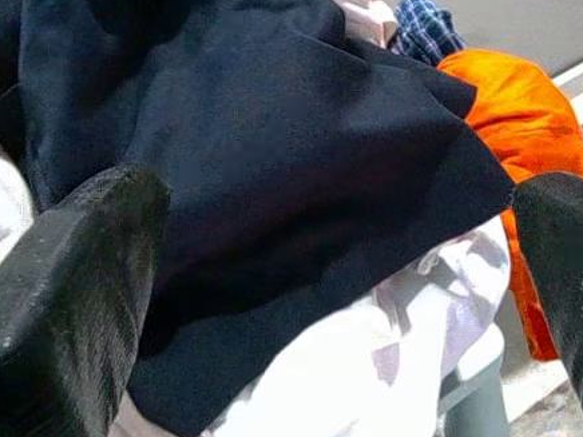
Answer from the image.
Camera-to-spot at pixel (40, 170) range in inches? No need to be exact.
9 inches
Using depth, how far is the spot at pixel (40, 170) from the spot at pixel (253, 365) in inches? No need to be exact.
5 inches
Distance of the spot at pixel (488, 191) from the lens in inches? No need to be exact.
9 inches
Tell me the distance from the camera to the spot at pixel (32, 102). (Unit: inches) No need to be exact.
9 inches
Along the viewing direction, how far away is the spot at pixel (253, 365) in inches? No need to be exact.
9 inches
